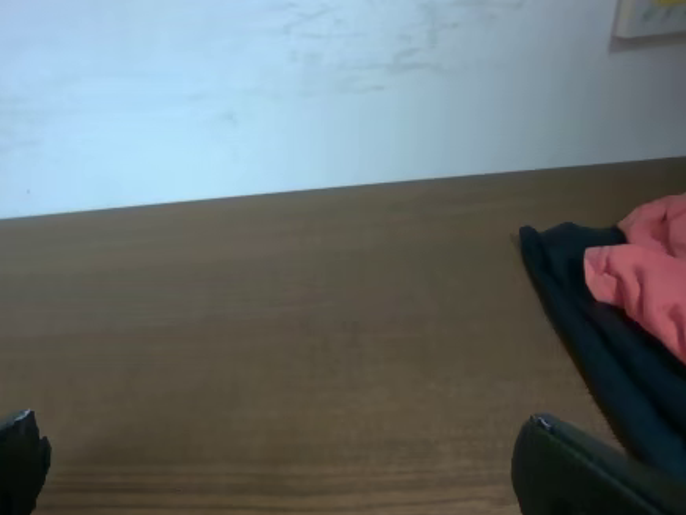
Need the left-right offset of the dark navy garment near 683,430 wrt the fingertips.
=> 0.211 m right
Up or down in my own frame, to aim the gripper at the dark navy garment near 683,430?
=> down
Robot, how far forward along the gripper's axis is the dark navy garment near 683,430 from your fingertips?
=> approximately 0.132 m
